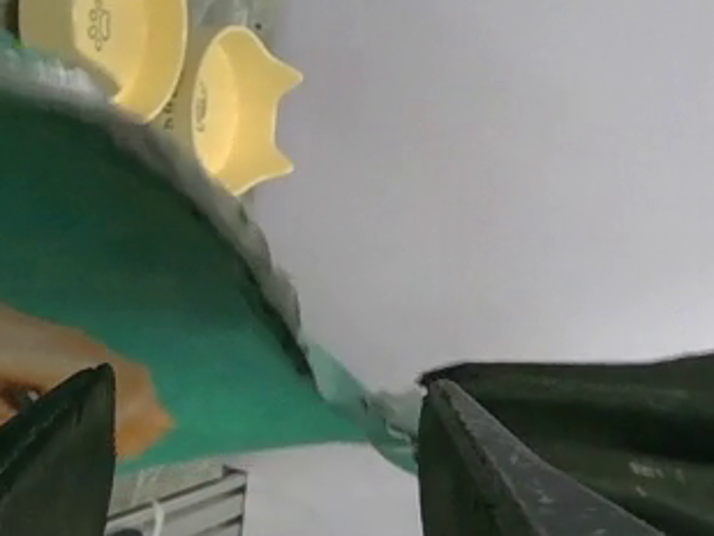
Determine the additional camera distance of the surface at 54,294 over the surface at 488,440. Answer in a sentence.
The surface at 54,294 is farther by 5.2 cm.

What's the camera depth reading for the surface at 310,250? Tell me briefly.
Approximately 93.3 cm.

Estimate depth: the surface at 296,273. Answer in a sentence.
Its depth is about 93.7 cm.

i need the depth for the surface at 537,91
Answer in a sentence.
I'd estimate 86.5 cm.

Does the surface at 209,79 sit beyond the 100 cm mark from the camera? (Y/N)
N

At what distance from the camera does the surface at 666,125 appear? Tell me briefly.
Close to 82.7 cm.

